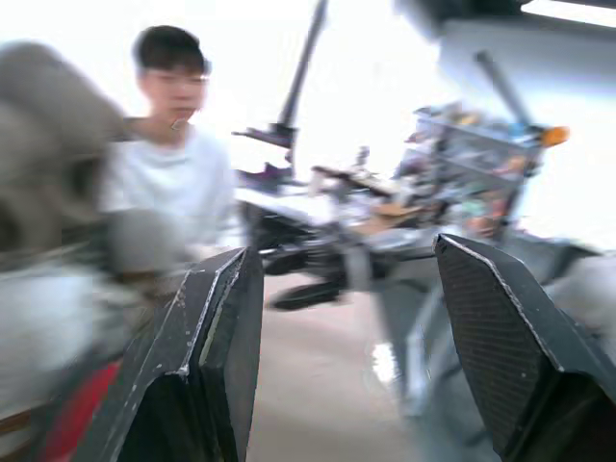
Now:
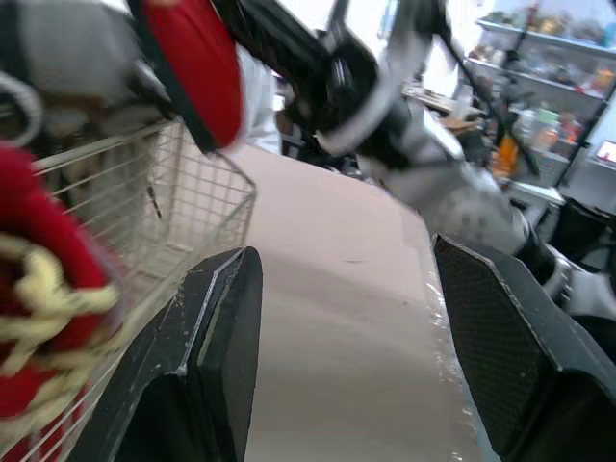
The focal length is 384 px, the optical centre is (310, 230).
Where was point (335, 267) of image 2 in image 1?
[304, 374]
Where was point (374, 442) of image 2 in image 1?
out of view
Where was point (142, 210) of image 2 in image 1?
hidden
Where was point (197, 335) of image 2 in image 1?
on the gripper
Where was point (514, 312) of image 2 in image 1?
on the gripper
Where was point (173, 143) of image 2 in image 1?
hidden
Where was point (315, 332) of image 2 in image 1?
[294, 441]
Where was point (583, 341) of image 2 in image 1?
on the gripper
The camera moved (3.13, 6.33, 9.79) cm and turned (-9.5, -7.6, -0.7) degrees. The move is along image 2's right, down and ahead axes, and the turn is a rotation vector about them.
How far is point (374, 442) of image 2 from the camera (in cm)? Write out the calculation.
Same point in image 1: out of view, so can't triangulate
Estimated depth ≈ 24.0 cm
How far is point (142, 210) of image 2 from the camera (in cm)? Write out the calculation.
Same point in image 1: hidden, so can't triangulate
Estimated depth ≈ 29.3 cm
